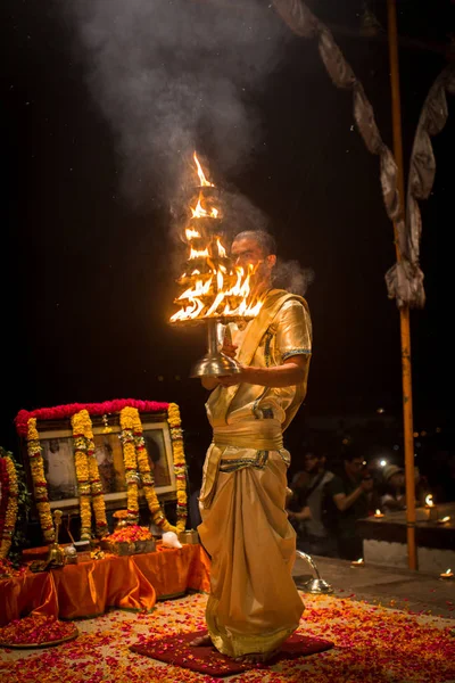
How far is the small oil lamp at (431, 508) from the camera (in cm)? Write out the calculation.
Endpoints: (428, 493), (433, 520)
Real size ≈ 29.0 cm
Size in the image = √((433 − 428)² + (520 − 493)²) = 27 px
Focal length ≈ 770 px
Depth = focal length × real size ÷ size in the image = 770 × 29.0 ÷ 27 = 827.0 cm
